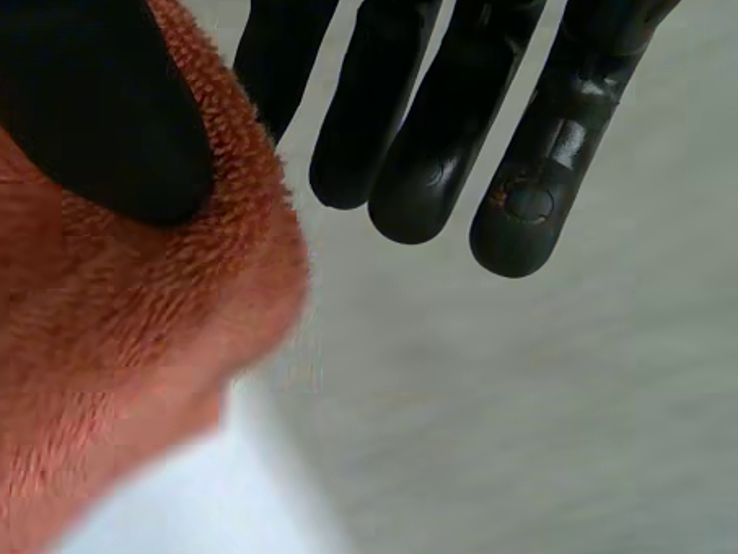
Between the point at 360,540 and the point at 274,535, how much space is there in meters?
0.157

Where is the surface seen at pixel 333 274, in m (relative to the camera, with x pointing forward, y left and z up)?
(0.592, 0.034, 0.002)

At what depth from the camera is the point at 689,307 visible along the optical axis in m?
0.537

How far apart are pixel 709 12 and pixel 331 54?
0.301 meters

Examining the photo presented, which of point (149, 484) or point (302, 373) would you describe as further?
point (302, 373)

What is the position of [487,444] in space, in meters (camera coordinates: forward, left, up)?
(0.584, -0.104, -0.148)

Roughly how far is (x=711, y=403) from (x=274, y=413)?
1.193ft

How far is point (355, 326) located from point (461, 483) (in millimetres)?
170

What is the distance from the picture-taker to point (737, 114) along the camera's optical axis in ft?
1.679

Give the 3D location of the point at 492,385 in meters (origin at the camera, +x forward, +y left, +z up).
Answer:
(0.577, -0.107, -0.095)

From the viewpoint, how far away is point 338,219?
0.584 meters

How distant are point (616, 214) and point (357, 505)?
1.153 feet

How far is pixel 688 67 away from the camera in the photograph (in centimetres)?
51.4

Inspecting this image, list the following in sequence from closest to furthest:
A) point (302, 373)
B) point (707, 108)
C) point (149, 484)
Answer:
point (149, 484), point (707, 108), point (302, 373)

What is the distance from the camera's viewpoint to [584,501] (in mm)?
574

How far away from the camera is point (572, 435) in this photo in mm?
568

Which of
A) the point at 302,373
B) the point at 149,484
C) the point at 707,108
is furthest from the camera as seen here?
the point at 302,373

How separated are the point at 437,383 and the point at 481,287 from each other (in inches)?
3.76

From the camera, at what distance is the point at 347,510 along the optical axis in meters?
0.618

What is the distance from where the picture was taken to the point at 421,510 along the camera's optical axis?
605mm

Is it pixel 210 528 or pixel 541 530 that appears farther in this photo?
pixel 541 530

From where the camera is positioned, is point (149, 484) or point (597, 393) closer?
point (149, 484)

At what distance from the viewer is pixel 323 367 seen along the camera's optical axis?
606 mm
